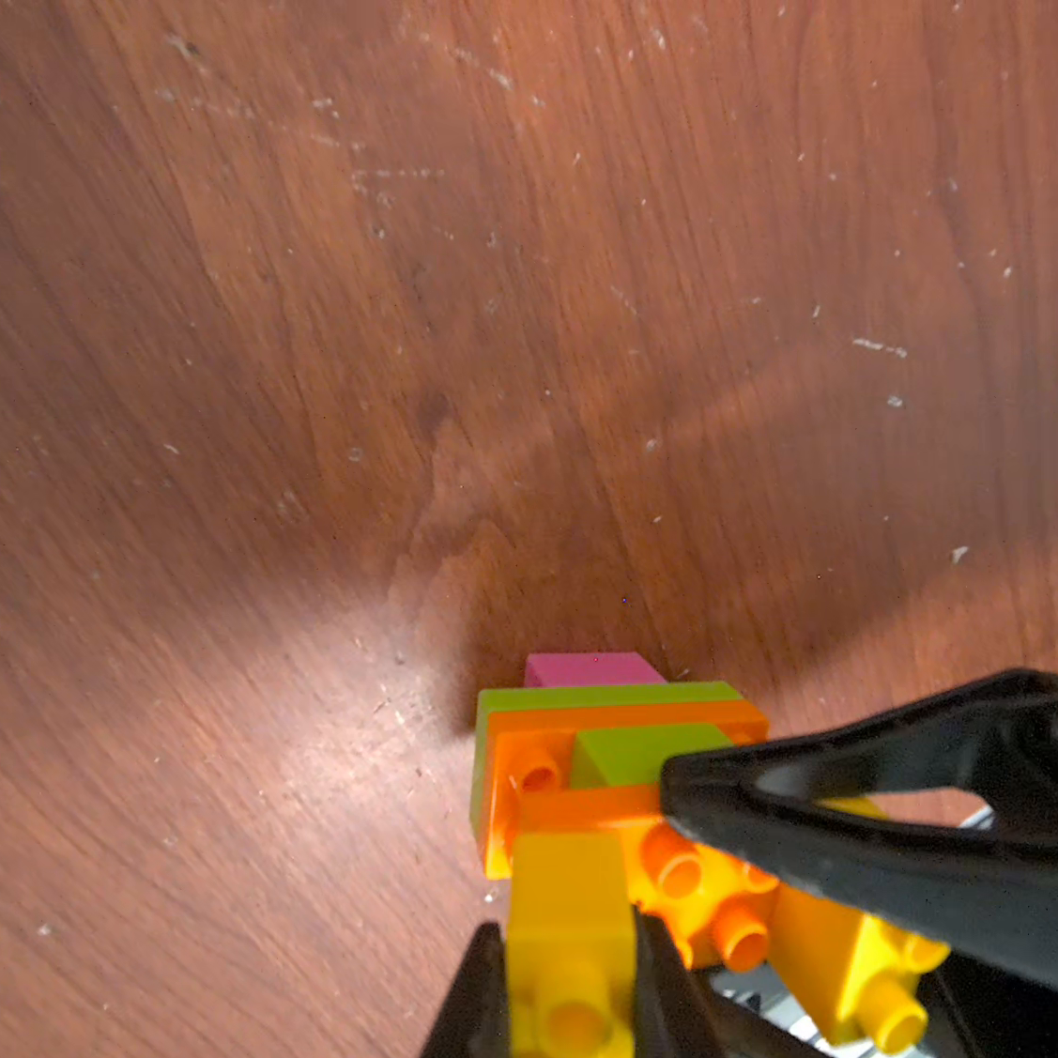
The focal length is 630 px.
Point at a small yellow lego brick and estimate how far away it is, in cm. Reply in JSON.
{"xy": [571, 928], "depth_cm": 7.1}
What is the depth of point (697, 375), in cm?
15.6
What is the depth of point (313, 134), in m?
0.118
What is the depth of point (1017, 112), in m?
0.164
